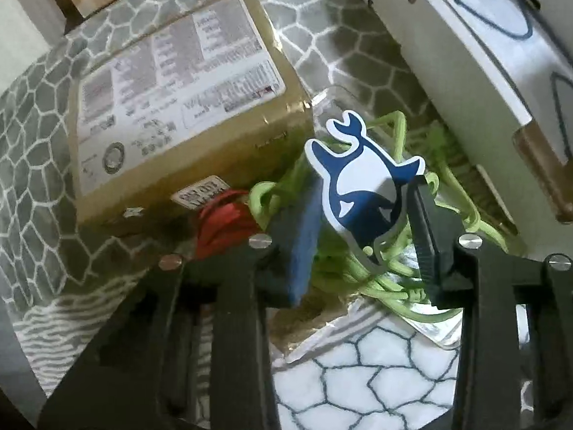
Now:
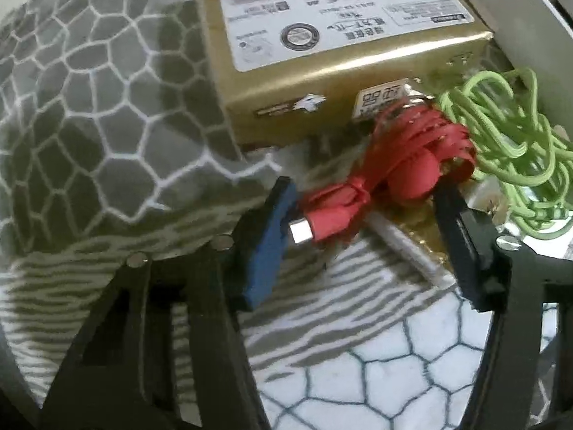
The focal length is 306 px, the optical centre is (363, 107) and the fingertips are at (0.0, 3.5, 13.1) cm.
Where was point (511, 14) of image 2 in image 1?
[409, 26]
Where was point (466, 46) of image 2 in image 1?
[270, 129]
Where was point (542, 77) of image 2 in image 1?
[453, 104]
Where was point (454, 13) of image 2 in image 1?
[257, 88]
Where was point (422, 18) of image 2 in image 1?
[214, 109]
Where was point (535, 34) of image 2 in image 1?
[435, 49]
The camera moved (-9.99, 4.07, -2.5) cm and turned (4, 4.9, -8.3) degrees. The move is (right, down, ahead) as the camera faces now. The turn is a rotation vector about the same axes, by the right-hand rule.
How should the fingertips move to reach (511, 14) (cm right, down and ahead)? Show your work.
In image 1: (409, 26)
Lens distortion: too large to triangulate
Estimated depth ≈ 21.8 cm
Right of the camera ≈ 11.9 cm
Down from the camera ≈ -7.5 cm
Offset = (right, down, depth) − fingertips = (11.9, -7.5, 21.8) − (0.0, 3.5, 13.1) = (11.9, -11.0, 8.7) cm
Is that point where the fingertips would close? no
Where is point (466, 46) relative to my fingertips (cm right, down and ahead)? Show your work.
In image 1: (270, 129)
Lens distortion: small
Corrected for the turn = (270, 129) rotated by (-4, -4.9, 8.3) degrees = (236, 135)
Disparity in x = 236 − 466 = -230 px
Pixels from centre = 236 − 363 = -127 px
Depth = (focal length × move right − pixels from centre × move ahead) ÷ disparity = (306 × (-9.99) − (-127) × (-2.5)) ÷ (-230) = (-3056.94 − 317.5) ÷ (-230) = -3374.44 ÷ (-230) = 14.7 cm
Right of the camera ≈ 5.2 cm
Down from the camera ≈ -3.1 cm
Offset = (right, down, depth) − fingertips = (5.2, -3.1, 14.7) − (0.0, 3.5, 13.1) = (5.2, -6.6, 1.6) cm
Is that point where the fingertips would close? no
